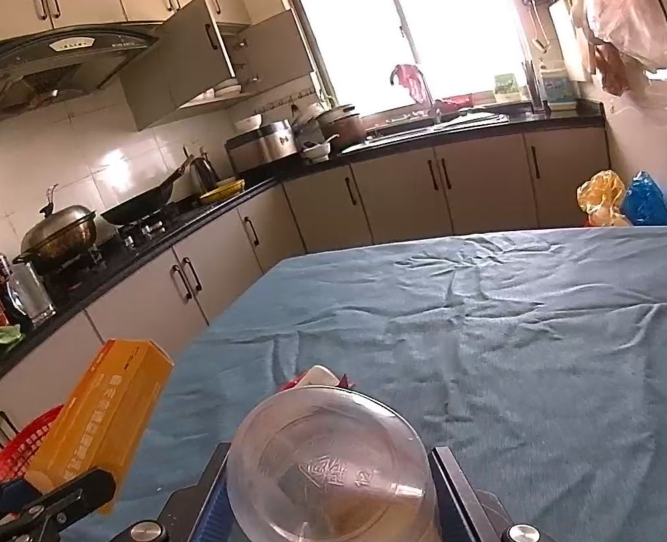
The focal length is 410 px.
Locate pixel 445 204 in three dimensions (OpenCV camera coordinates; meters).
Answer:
(0.458, -0.286, 1.632)

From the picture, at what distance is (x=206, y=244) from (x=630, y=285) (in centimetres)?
132.3

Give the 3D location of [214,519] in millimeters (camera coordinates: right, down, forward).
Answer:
(-29, 57, 80)

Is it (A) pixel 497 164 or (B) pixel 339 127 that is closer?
(A) pixel 497 164

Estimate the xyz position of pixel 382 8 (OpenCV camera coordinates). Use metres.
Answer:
(0.263, -1.472, 1.906)

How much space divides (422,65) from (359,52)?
1.205ft

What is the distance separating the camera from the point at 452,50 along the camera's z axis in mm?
1857

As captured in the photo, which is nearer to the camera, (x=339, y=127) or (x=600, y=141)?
(x=600, y=141)

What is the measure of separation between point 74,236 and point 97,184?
54.8cm

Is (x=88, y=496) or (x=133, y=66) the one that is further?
(x=133, y=66)

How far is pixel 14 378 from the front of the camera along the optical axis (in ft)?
2.42

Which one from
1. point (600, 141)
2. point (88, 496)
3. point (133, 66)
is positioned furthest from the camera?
point (133, 66)

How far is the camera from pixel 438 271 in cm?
52.3

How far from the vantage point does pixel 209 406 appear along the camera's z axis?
0.39 m

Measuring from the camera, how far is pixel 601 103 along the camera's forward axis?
1.19 m

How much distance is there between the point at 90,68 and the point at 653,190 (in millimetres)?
1916

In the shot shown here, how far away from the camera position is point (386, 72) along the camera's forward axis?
2.06 metres

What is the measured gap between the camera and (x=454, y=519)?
7.6 centimetres

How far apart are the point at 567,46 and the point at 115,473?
1.96m

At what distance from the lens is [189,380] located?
44.8 cm

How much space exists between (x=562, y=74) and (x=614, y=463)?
1900mm

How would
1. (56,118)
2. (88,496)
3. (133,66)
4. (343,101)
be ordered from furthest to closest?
(343,101), (133,66), (56,118), (88,496)

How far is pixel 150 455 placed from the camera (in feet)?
1.10
